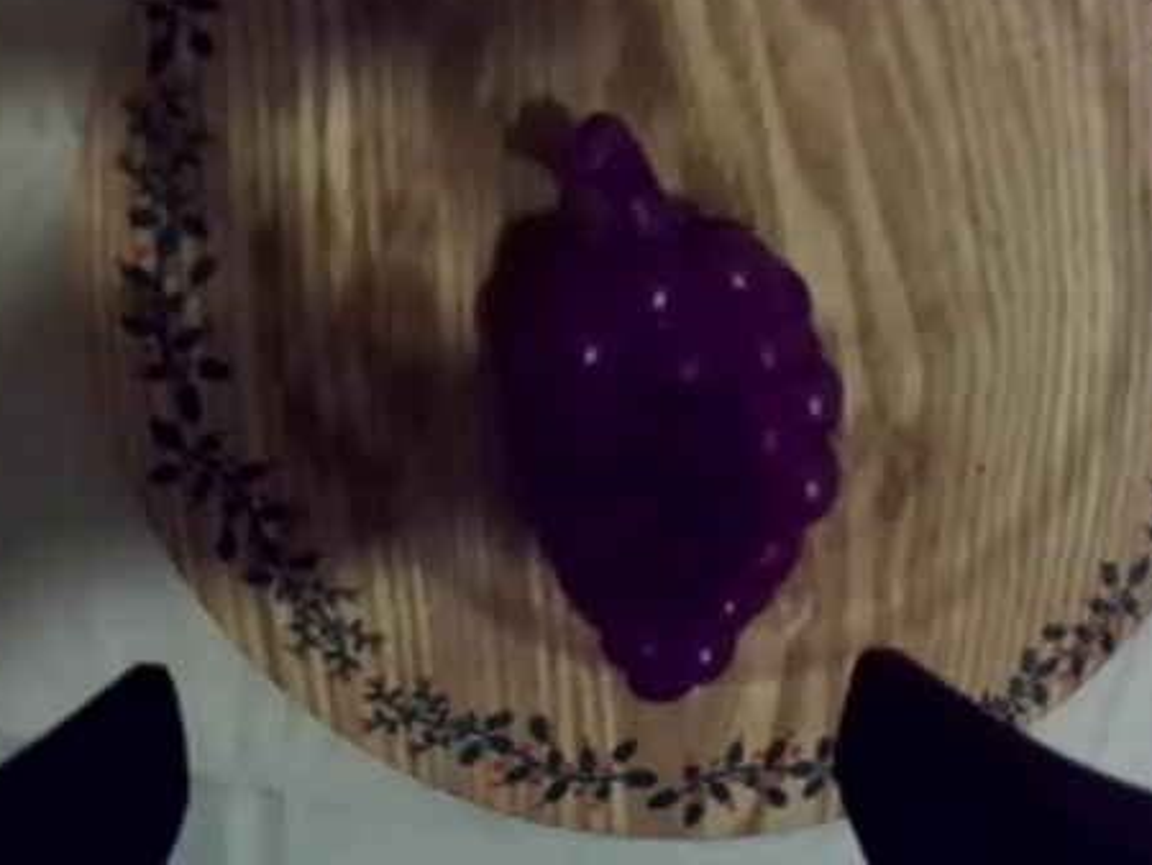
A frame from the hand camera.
Is the grapes small enough across to fit a 200 millimetres opening?
Options: No | Yes
-> Yes
distance camera the grapes
Options: 107 millimetres | 231 millimetres | 1074 millimetres | 498 millimetres
-> 231 millimetres
